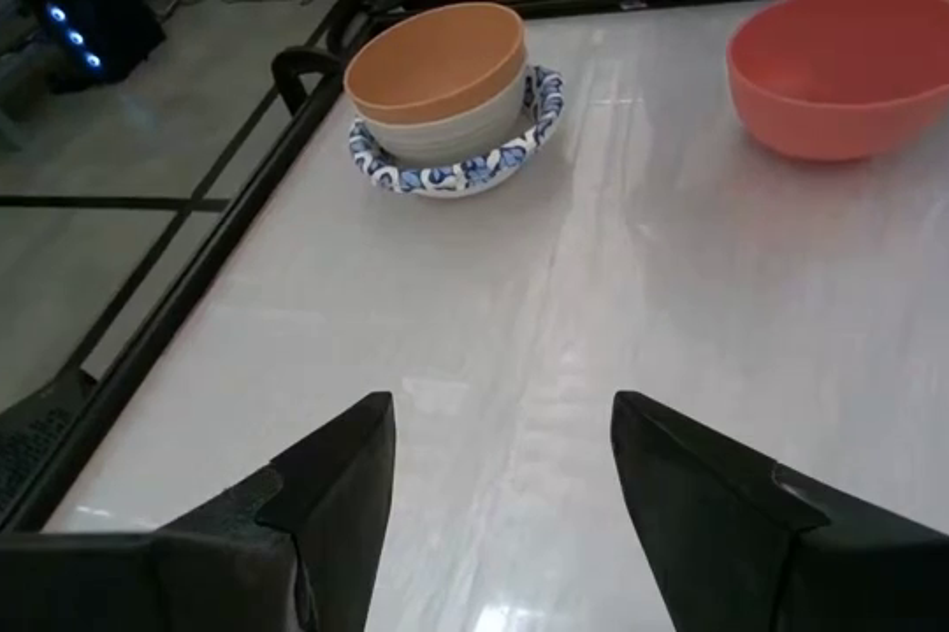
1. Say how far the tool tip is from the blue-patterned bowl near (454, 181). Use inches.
15.2 inches
